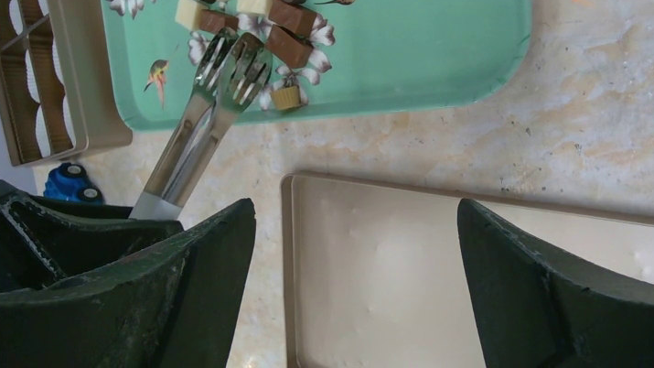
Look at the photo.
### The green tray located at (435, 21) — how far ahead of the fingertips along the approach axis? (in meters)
0.156 m ahead.

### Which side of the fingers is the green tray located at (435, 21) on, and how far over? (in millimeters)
Probably 50 mm right.

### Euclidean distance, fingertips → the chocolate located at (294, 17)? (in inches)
The fingertips are 8.1 in from the chocolate located at (294, 17).

